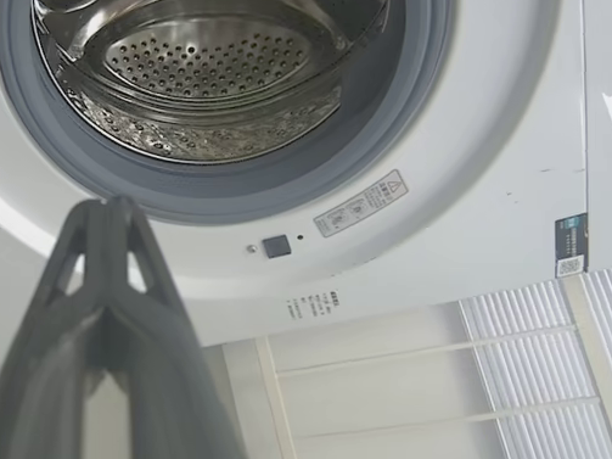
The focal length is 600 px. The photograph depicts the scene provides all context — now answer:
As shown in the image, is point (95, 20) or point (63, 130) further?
point (95, 20)

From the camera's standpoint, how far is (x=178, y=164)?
557 mm

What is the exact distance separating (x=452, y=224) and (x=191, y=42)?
448 mm

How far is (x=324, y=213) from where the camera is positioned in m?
0.570

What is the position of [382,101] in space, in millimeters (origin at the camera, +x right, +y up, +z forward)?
(59, 103, 512)

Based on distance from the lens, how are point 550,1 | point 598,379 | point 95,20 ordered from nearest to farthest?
point 550,1 < point 95,20 < point 598,379

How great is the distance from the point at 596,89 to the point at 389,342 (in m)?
1.593

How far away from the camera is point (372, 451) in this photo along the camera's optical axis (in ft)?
6.547

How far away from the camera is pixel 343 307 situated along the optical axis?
61.5cm

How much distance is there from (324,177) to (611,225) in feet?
0.800

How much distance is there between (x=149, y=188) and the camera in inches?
21.04

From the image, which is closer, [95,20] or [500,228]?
[500,228]

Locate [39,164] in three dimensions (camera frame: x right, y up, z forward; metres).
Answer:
(-0.232, 0.056, 0.494)

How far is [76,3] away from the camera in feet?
2.519

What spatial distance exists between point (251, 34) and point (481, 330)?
141.6cm

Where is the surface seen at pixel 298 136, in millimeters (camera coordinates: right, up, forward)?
(-7, 83, 557)

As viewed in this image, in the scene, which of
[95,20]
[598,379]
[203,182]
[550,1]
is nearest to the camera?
[550,1]

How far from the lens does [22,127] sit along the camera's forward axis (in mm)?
471

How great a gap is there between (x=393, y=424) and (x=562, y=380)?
470 millimetres

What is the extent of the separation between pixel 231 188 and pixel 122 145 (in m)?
0.109

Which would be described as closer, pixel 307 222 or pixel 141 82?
pixel 307 222

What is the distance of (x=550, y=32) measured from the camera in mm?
477

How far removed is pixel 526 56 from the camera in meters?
0.491
